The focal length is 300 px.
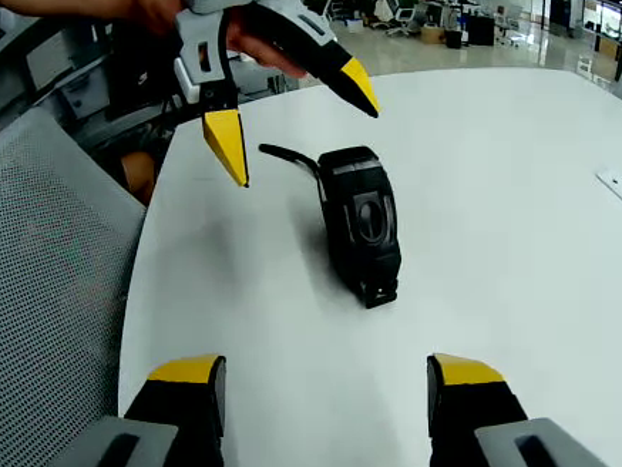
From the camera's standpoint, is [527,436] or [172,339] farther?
[172,339]

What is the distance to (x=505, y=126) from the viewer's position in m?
0.36

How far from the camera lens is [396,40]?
3.99m

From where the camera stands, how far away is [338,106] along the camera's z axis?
463 millimetres

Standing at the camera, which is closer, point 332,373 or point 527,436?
point 527,436

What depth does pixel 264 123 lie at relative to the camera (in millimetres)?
458

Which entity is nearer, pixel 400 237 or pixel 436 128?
pixel 400 237

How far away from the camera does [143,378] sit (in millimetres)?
186

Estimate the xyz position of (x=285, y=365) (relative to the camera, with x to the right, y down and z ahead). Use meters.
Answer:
(-0.017, 0.088, 0.188)

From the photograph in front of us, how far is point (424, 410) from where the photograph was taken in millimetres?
152

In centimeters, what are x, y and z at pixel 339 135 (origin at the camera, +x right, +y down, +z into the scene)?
(3.8, -13.1, 38.9)

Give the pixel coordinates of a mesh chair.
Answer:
(9, 311)

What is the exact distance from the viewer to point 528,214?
24.4 cm

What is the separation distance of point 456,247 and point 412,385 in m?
0.12

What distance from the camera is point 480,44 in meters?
3.61

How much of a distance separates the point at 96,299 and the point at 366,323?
0.829ft

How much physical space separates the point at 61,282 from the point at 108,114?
1096 mm

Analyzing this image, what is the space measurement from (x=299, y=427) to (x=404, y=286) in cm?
12.5

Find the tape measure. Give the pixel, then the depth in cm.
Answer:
[360, 224], 19.0 cm
